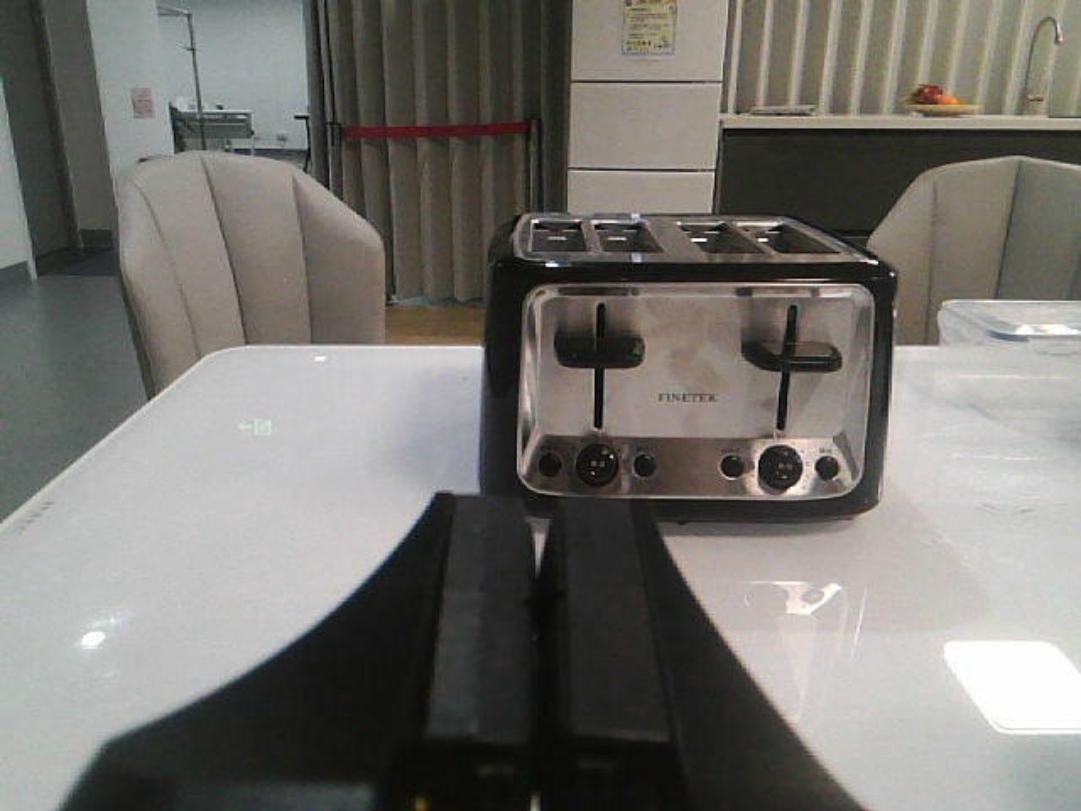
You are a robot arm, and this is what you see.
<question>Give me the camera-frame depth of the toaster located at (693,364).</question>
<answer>Maybe 507 mm.</answer>
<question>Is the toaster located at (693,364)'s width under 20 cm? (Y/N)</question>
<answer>N</answer>
